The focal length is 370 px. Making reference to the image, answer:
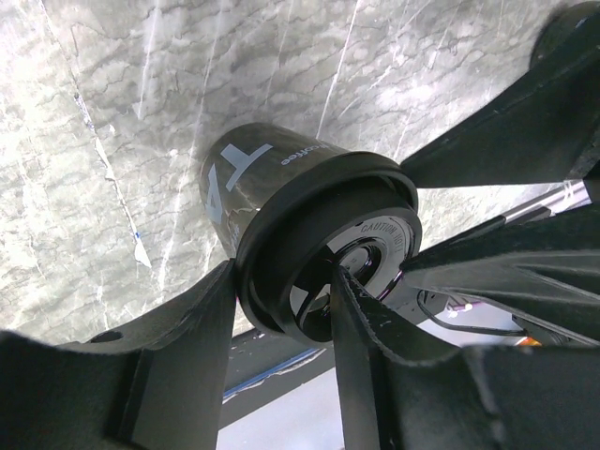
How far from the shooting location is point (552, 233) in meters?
0.099

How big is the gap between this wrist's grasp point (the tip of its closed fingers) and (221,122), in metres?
0.098

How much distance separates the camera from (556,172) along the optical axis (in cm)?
14.8

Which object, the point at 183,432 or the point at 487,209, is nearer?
the point at 183,432

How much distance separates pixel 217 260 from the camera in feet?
0.831

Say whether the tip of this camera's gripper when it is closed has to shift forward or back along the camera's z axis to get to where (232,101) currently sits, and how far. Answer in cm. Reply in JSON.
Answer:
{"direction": "forward", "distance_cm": 4.7}

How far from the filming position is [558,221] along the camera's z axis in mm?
99

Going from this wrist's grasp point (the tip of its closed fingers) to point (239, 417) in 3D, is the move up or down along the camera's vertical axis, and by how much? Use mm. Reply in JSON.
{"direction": "down", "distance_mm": 181}

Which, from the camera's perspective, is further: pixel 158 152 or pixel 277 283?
pixel 158 152

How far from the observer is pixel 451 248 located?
0.121m

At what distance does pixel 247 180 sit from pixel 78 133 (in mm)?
87

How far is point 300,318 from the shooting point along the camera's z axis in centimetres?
14.0

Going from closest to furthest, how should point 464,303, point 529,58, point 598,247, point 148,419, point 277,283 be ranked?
point 148,419, point 598,247, point 277,283, point 529,58, point 464,303

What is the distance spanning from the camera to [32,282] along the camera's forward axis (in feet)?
0.652

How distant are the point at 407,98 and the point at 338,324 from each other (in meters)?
0.197

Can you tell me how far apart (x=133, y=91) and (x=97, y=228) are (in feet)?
0.254

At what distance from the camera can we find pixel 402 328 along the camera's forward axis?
0.270ft

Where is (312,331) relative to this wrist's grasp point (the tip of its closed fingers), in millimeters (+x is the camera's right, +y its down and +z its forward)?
(12, 25, 2)

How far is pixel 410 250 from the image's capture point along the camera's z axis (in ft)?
0.522

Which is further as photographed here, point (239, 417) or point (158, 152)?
point (239, 417)

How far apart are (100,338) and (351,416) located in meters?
0.058

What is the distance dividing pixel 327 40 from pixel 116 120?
0.392 ft

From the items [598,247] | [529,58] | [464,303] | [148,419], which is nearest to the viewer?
[148,419]

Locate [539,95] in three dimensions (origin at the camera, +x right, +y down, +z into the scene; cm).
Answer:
(8.1, -4.4, 12.2)

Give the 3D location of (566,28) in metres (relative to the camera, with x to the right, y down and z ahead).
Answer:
(0.198, -0.147, 0.269)

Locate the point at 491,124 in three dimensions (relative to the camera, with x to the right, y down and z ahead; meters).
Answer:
(0.071, -0.038, 0.133)

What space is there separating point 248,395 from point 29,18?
335mm
